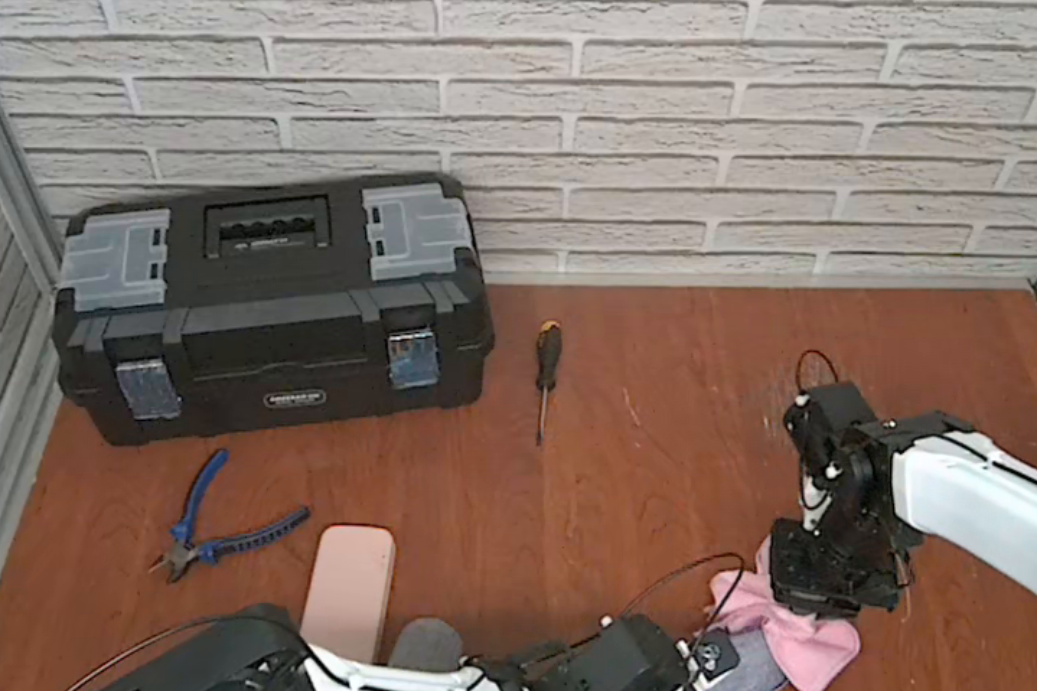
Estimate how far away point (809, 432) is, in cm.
81.5
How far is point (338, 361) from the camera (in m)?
1.000
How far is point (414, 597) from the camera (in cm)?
97.6
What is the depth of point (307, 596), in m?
0.943
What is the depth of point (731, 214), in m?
1.203
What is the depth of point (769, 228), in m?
1.218
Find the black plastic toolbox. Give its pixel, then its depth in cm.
(358, 297), 97.1 cm
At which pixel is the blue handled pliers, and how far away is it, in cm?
(183, 553), 98.3 cm
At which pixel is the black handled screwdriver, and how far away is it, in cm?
(548, 339), 114.9 cm
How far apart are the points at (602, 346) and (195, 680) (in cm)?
74.2
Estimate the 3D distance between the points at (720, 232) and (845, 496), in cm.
55.1
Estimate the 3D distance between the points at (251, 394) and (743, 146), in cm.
58.0
